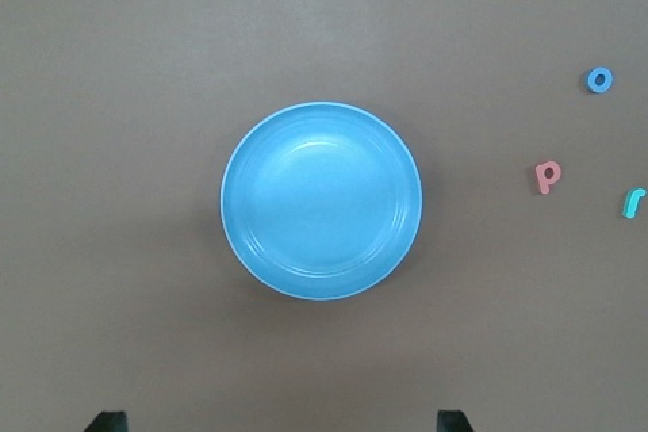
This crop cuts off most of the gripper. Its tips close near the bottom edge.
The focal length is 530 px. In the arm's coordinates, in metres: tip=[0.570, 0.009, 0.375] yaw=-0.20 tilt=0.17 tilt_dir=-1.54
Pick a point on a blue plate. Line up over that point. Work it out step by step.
Blue plate: at (319, 201)
Going straight down, the gripper lands at: (291, 192)
Gap right in the picture ≈ 0.028 m
Gap up in the picture ≈ -0.010 m
Picture right, in the arm's axes = (cos(yaw), sin(yaw)) = (cos(-0.20), sin(-0.20)) = (0.980, -0.199)
Picture up, in the arm's axes = (-sin(yaw), cos(yaw)) = (0.199, 0.980)
Move = gap right × picture right + gap up × picture up = 0.028 × (0.980, -0.199) + (-0.010) × (0.199, 0.980) = (0.025, -0.015) m
Goal = tip + move = (0.570, 0.009) + (0.025, -0.015) = (0.595, -0.006) m
Length of the move = √(0.025² + (-0.015)²) = 0.029 m
Lined up before the move (within 0.02 m)? 0.029 ≥ 0.02, so no
